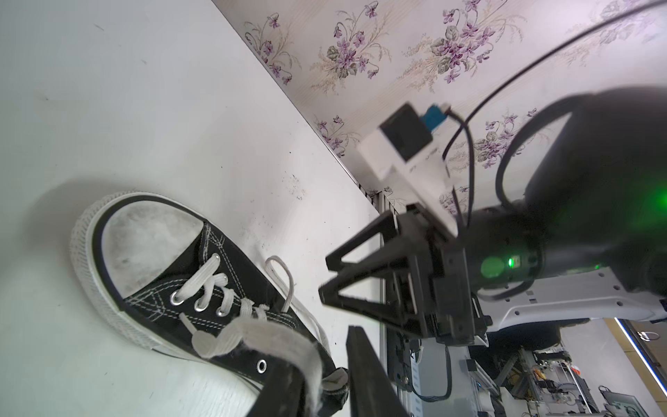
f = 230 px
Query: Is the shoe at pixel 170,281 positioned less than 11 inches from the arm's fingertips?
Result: yes
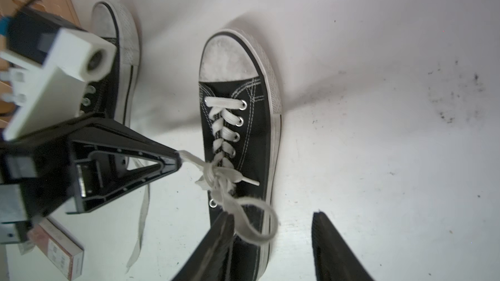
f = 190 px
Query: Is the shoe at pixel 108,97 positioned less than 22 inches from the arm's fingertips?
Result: yes
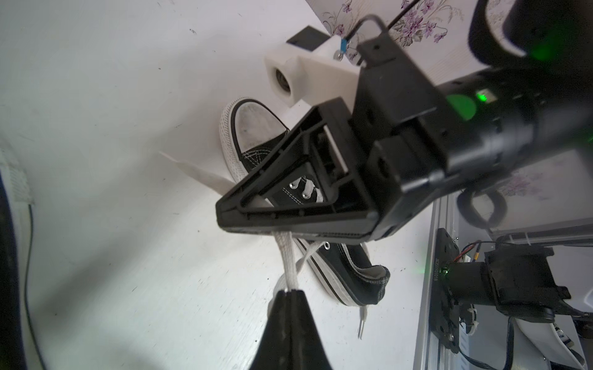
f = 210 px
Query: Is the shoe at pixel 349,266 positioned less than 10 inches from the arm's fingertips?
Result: yes
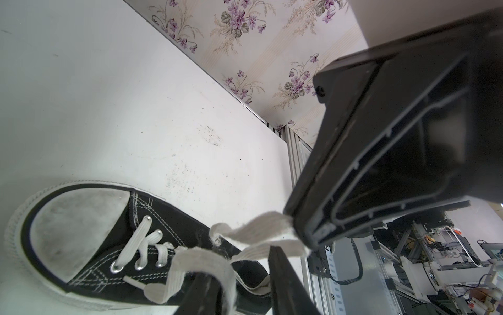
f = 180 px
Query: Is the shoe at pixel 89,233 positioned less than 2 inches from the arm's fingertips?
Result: no
